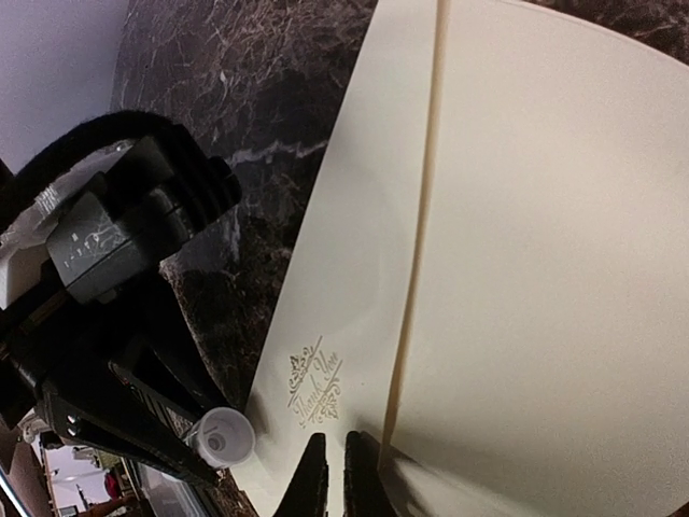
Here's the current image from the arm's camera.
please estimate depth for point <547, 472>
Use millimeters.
55
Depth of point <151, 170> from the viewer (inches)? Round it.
3
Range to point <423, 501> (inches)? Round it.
3
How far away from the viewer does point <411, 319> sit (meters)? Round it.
0.08
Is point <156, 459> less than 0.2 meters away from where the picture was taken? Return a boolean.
true
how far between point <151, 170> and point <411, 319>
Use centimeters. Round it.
6
